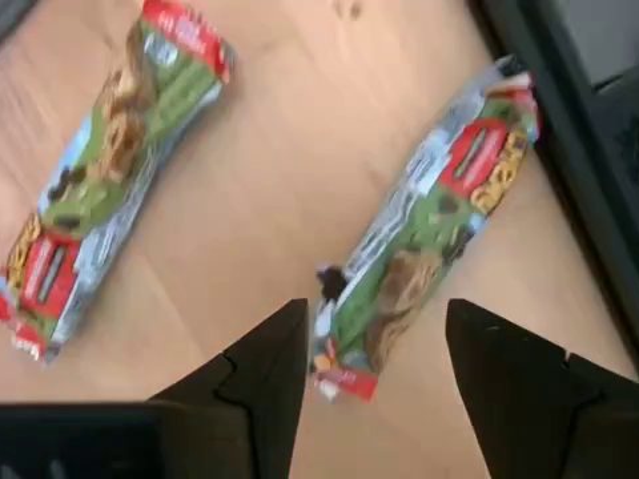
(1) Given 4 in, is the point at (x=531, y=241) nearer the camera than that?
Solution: No.
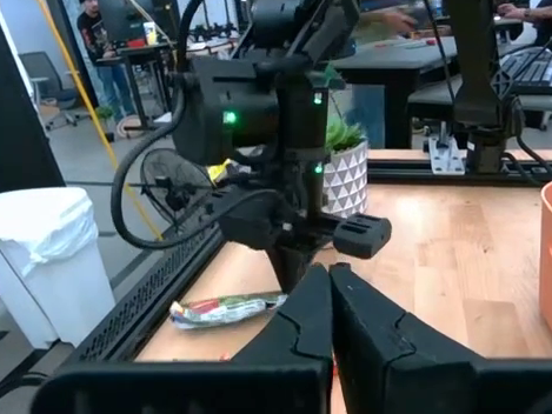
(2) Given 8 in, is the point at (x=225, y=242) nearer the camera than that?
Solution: No.
